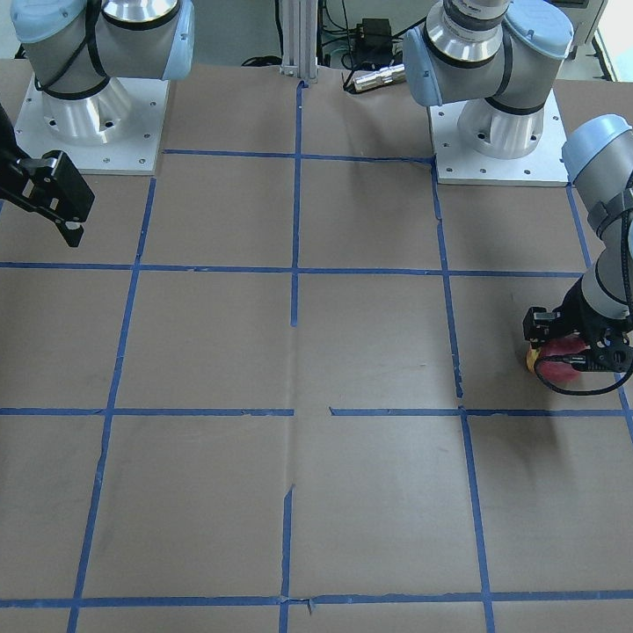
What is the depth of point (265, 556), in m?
0.754
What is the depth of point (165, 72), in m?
0.949
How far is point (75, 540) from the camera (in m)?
0.755
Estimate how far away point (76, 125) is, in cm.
103.9
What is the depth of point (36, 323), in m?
0.904
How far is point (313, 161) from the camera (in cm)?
109.0
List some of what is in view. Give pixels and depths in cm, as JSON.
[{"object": "aluminium frame post", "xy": [299, 18], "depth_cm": 108.9}]
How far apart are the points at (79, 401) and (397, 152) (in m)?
0.672
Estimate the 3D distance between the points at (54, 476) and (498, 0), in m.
0.848
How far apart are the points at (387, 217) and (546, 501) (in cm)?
50.9
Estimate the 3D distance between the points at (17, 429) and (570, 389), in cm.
77.5
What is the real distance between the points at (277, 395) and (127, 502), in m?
0.238
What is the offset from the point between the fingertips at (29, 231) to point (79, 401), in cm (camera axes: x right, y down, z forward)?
-7.0, 19.4, 27.3
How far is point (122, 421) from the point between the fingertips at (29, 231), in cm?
34.5
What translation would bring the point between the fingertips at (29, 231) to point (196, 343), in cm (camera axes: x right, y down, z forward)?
7.7, 11.6, 33.1
